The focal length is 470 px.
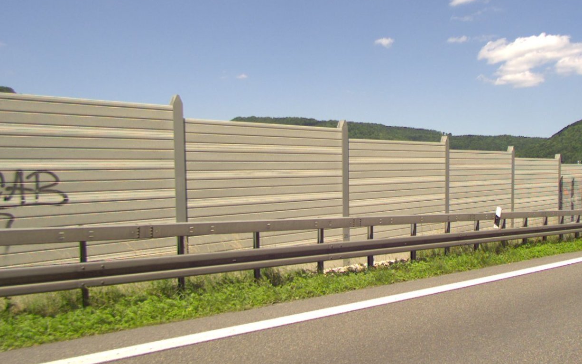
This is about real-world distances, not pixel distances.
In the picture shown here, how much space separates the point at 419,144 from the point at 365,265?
4.38 meters

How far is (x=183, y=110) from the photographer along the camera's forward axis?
28.9ft

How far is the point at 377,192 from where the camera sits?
1168 cm

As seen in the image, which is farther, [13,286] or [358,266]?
[358,266]

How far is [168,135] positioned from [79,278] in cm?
319

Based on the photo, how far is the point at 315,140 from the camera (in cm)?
1053

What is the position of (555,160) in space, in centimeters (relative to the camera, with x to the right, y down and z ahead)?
(1050, -85, 1775)

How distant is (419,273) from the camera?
9057 millimetres

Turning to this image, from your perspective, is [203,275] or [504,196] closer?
[203,275]

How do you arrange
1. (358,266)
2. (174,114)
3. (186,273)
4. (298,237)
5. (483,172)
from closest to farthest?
(186,273) → (174,114) → (358,266) → (298,237) → (483,172)

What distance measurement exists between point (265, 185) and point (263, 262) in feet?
8.25

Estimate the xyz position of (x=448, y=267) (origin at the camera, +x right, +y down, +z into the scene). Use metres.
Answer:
(3.35, 1.75, 9.67)

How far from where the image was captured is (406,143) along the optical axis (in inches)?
484

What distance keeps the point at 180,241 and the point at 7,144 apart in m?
2.92

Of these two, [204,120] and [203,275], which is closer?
[203,275]

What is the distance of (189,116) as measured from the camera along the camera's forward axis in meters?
8.85

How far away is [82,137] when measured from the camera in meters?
7.89

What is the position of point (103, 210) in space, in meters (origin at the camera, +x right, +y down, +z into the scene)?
(-3.04, 0.46, 8.07)

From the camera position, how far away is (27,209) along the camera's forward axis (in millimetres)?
7488

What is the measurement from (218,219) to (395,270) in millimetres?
3630

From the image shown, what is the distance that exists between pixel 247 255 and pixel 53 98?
148 inches

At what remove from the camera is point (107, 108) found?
809cm

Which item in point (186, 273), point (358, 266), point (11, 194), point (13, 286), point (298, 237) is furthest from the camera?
point (298, 237)
